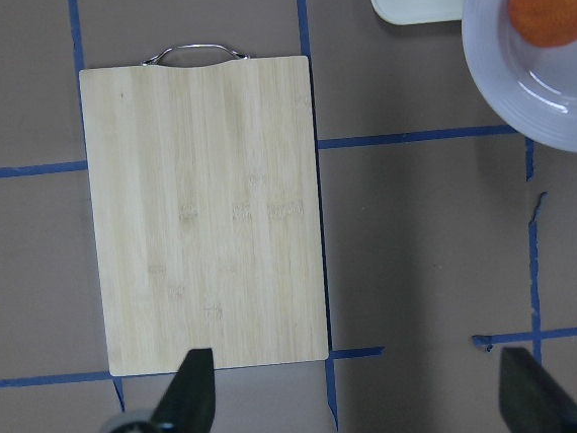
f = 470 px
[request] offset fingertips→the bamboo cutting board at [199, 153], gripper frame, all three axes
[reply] 13.8 cm left, 6.1 cm up and 35.2 cm forward
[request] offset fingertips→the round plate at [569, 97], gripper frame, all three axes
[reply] 23.3 cm right, 11.6 cm up and 30.7 cm forward
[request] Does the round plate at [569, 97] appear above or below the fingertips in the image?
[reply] above
